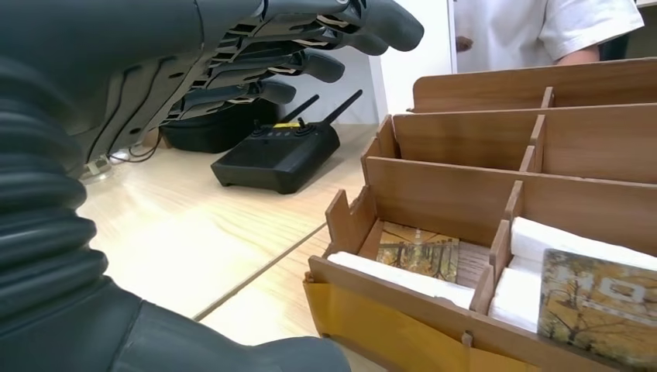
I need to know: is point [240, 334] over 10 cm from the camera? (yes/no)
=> yes
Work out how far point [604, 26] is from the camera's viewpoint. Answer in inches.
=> about 21.9 in
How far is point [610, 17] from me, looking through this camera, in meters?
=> about 0.552 m
